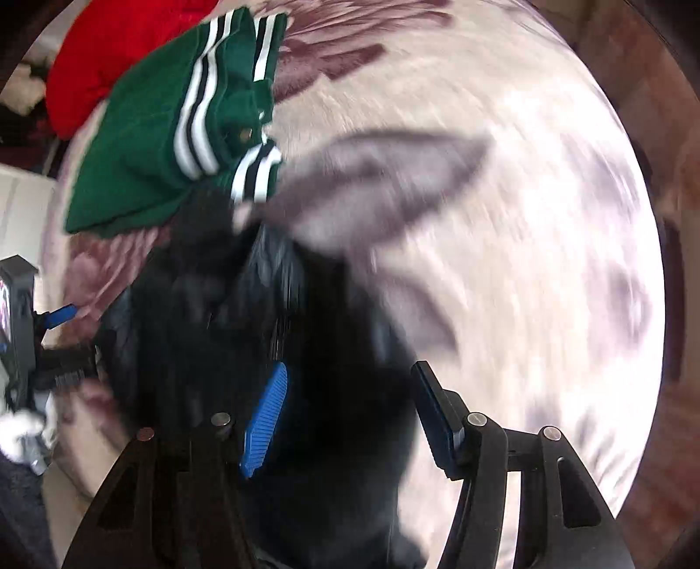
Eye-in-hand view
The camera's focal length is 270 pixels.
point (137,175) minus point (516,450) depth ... 15.2 centimeters.
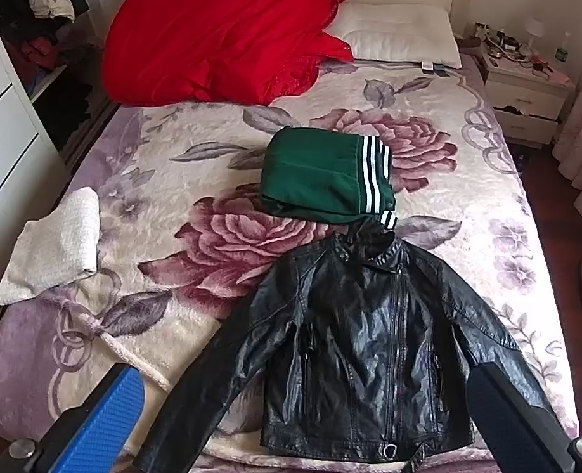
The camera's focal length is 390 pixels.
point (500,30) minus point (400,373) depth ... 89.5 centimeters.
